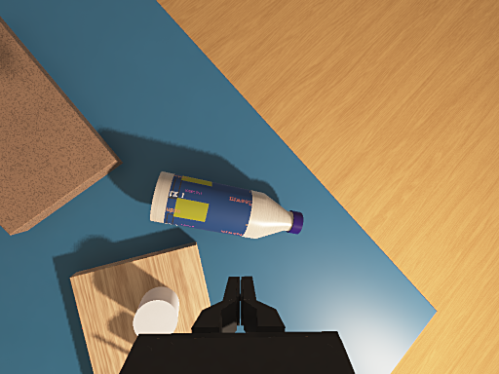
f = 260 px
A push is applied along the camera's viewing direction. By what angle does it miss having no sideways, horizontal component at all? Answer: 13°
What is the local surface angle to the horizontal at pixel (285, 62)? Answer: 0°
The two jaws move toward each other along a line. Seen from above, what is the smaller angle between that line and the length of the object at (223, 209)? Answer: 12°
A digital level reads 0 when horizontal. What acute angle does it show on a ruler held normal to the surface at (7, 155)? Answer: 90°
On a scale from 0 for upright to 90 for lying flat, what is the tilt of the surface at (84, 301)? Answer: 90°
